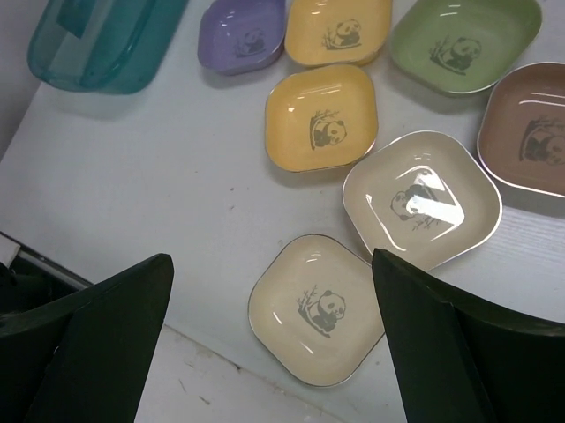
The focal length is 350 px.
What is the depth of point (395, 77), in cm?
45.0
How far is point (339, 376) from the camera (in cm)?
38.2
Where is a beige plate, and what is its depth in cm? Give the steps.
Location: (314, 315)
Edges: (267, 270), (369, 350)
Apparent size = √((369 − 267)² + (350 − 270)²) = 130 px
Physical size ≈ 15.0 cm
Distance = focal length × physical size / apparent size = 350 × 15.0 / 130 = 40.4 cm
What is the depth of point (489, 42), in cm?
41.8
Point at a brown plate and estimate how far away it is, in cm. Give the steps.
Location: (523, 131)
Edges: (521, 68), (521, 188)
Apparent size = 188 − 68 = 120 px
Physical size ≈ 13.1 cm
Distance = focal length × physical size / apparent size = 350 × 13.1 / 120 = 38.2 cm
